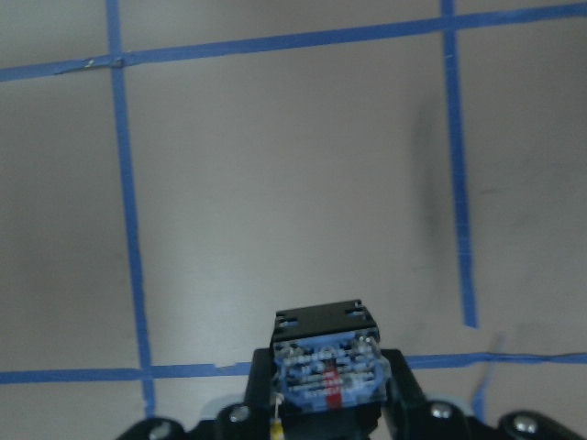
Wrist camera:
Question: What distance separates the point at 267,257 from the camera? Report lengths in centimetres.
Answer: 28.9 centimetres

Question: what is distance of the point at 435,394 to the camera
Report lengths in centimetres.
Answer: 28.1 centimetres

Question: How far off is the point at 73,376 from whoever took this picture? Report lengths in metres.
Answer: 0.311 metres

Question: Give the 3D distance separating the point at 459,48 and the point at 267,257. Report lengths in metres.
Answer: 0.181 metres

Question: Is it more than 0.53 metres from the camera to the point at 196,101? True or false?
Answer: False

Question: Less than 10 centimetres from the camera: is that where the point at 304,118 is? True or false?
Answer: False

